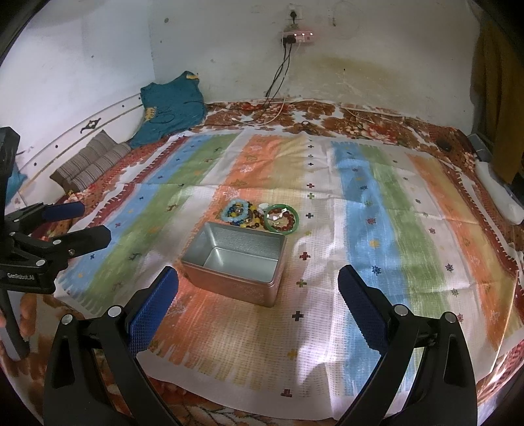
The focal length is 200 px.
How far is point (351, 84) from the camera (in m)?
0.83
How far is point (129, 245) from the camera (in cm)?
37.2
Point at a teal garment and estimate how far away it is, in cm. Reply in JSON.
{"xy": [177, 101], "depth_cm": 95.9}
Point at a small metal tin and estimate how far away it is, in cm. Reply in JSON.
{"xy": [235, 262], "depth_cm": 34.5}
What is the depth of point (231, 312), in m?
0.28
